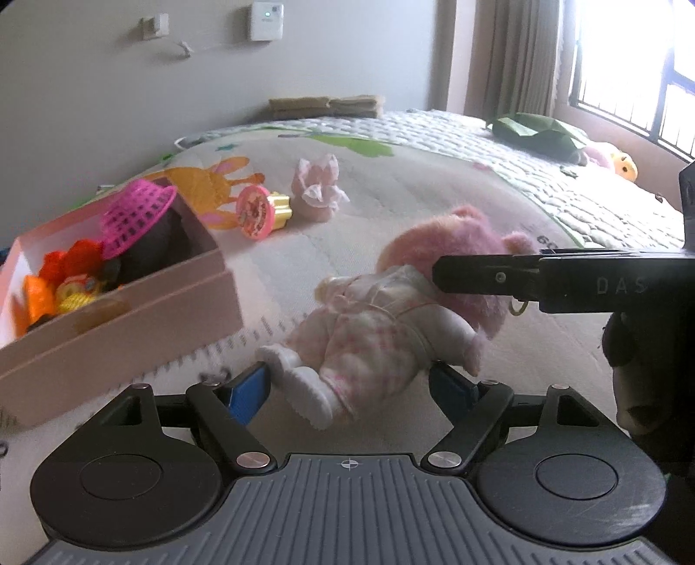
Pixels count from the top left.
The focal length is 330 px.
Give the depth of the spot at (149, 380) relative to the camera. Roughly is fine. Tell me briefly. The spot at (149, 380) sits about 179 millimetres away.
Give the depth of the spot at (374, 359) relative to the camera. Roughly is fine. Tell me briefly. The spot at (374, 359) sits about 129 millimetres away.
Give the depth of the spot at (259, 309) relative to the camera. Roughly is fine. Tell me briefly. The spot at (259, 309) sits about 245 millimetres away.
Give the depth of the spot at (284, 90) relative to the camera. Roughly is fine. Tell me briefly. The spot at (284, 90) sits about 1082 millimetres away.
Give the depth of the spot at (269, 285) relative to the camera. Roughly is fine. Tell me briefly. The spot at (269, 285) sits about 270 millimetres away.
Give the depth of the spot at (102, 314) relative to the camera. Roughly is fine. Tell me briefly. The spot at (102, 314) sits about 146 millimetres away.
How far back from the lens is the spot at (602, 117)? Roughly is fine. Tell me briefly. Around 1449 millimetres.
